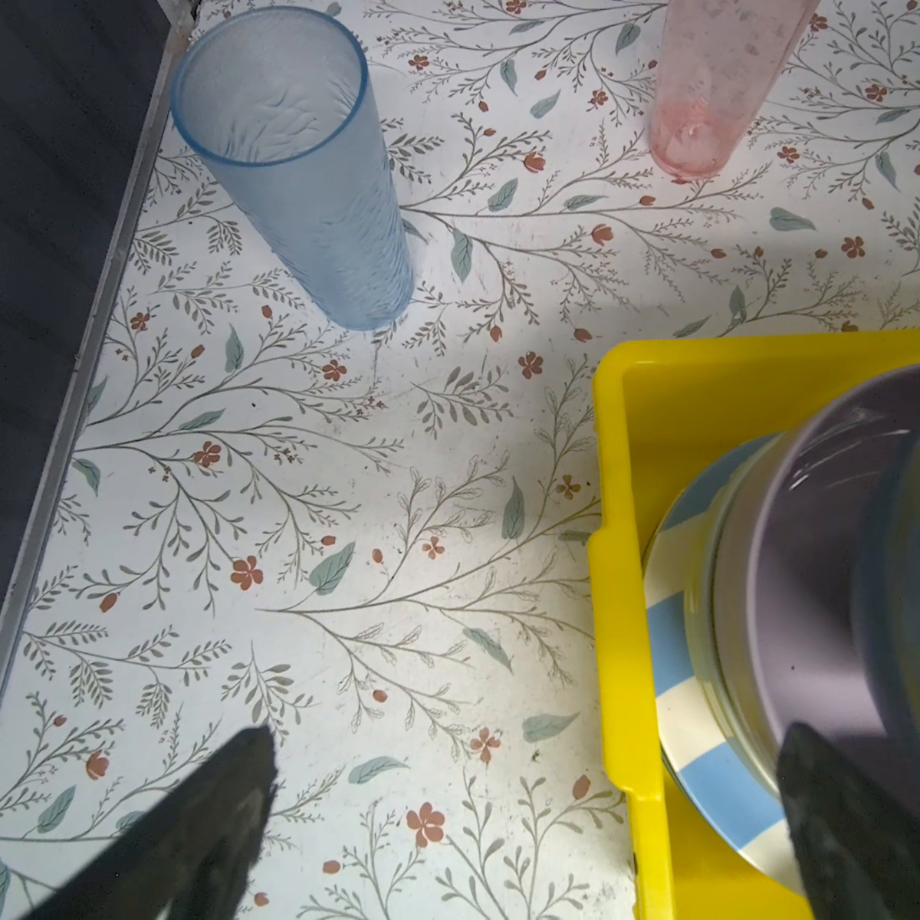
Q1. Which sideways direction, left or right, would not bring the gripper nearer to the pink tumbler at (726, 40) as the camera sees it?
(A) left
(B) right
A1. (A)

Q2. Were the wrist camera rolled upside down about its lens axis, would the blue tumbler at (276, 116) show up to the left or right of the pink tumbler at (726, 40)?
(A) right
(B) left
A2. (A)

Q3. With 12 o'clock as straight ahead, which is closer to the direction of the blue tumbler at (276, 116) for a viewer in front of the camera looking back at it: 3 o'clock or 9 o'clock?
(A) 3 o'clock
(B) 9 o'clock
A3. (A)

